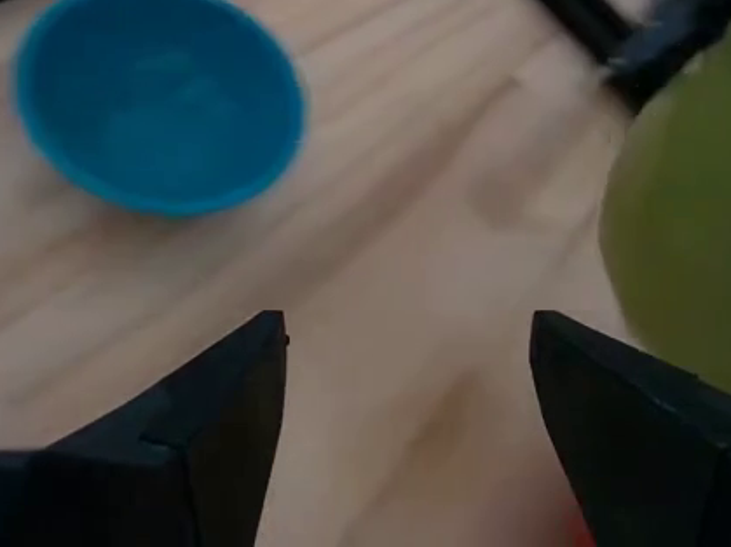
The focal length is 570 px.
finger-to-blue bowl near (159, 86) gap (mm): 306
